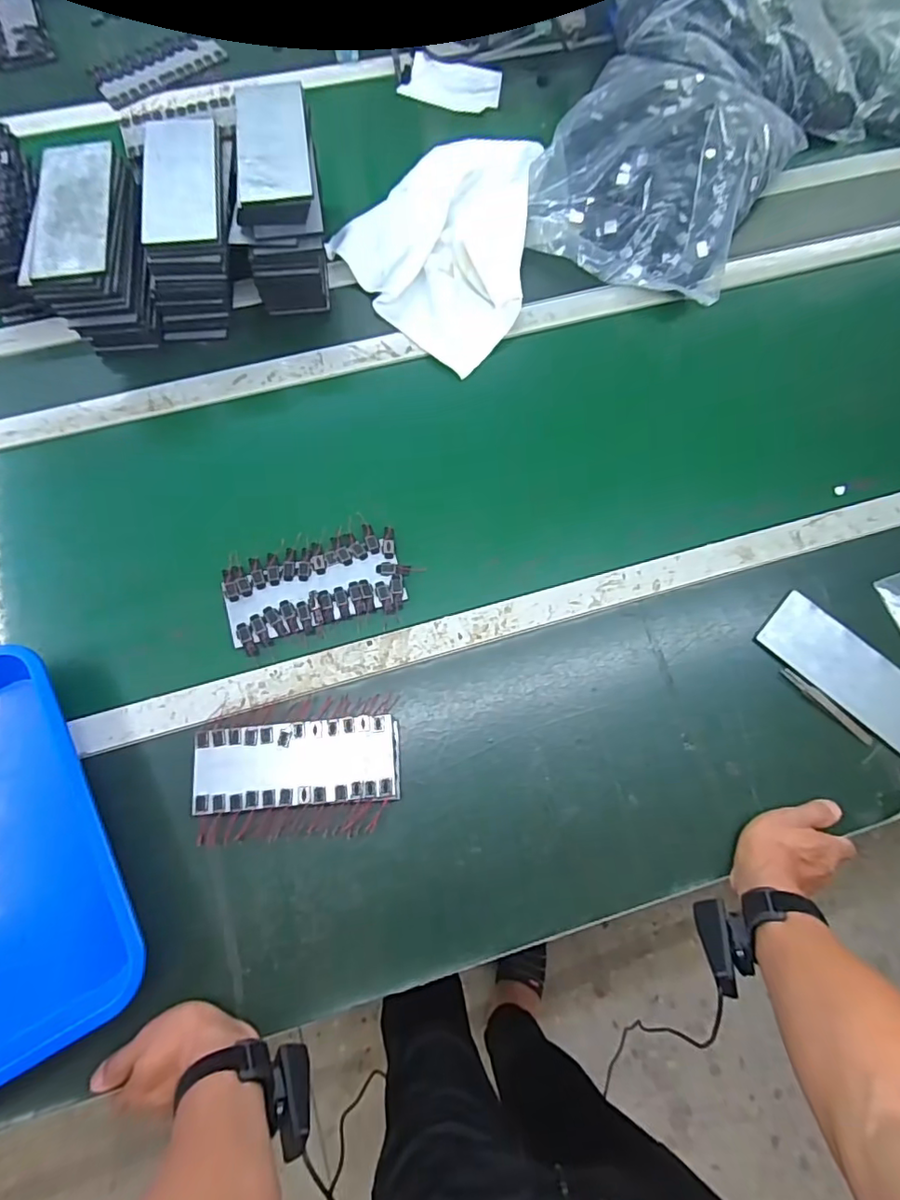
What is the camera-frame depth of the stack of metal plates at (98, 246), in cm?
67.5
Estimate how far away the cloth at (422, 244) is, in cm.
76.1
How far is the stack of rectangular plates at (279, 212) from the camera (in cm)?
69.5
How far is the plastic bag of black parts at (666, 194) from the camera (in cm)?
76.5
